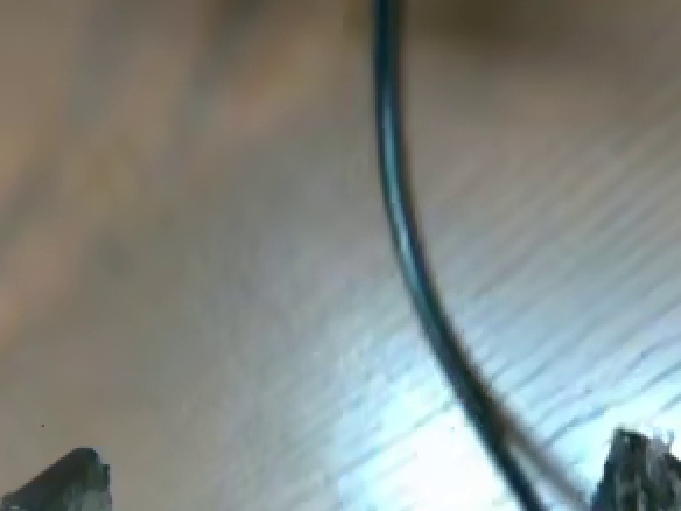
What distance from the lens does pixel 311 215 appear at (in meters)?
0.159

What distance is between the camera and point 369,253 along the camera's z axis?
6.25 inches

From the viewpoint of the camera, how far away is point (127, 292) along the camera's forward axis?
0.568 ft

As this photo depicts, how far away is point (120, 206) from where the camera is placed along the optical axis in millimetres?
167

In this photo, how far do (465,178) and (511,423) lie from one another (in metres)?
0.055

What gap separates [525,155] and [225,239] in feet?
0.214

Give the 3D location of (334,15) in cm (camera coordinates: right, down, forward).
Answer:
(-0.1, -4.6, 14.6)

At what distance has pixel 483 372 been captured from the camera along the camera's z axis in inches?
6.36

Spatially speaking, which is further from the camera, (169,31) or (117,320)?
(117,320)

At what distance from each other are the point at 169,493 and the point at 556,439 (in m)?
0.094

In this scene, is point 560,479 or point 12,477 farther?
point 12,477

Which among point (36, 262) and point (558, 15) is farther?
point (36, 262)

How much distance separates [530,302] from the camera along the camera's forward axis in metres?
0.155

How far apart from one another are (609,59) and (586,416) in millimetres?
73

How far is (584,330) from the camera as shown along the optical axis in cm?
15.5

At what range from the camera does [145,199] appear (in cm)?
16.5

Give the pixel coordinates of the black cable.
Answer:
(395, 180)

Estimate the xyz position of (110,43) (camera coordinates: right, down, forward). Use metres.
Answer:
(-0.048, -0.044, 0.156)
